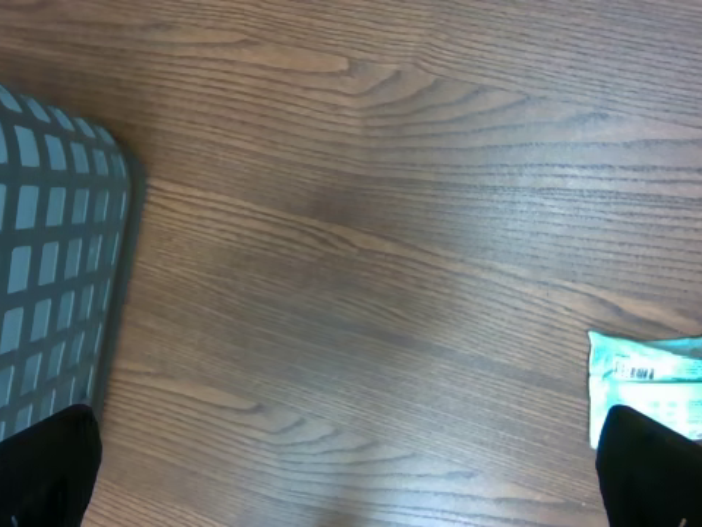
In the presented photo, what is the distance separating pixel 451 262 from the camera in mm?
360

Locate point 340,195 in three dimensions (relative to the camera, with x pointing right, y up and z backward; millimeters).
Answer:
(-9, 52, -368)

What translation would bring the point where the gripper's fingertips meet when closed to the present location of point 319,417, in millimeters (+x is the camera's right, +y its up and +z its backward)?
(-23, -94, -297)

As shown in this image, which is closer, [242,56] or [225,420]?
[242,56]

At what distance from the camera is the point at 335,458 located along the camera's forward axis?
0.394 m

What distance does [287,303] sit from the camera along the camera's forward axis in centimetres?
38.6

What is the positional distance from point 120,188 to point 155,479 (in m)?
0.267

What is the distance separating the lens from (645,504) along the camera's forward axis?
3.04 inches

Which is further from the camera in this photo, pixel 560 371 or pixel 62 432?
pixel 560 371

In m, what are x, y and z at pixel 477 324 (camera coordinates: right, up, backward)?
(0.095, -0.046, -0.362)

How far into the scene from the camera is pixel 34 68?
400mm

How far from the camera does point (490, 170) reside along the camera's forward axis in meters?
0.348

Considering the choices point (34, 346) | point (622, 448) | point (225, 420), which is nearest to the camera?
point (622, 448)

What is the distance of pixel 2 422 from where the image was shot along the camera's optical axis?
0.273 meters

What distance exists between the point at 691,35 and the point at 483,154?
151 mm

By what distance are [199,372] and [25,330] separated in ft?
0.516

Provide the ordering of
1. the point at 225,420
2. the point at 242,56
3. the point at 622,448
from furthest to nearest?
the point at 225,420 → the point at 242,56 → the point at 622,448

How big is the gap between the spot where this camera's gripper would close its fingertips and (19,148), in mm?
241

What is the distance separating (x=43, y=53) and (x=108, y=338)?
0.827 feet

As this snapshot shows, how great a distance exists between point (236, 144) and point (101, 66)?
0.136m

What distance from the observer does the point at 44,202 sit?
0.262m

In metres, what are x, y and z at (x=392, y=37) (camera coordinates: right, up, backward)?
(0.030, 0.166, -0.348)

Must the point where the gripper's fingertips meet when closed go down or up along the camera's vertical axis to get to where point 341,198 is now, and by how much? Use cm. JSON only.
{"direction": "up", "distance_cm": 8.4}

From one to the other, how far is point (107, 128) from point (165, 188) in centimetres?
7.3

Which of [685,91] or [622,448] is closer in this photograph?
[622,448]

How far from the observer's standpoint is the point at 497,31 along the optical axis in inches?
13.24

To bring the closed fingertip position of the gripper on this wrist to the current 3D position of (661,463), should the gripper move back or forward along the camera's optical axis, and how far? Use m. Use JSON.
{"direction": "back", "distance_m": 0.022}
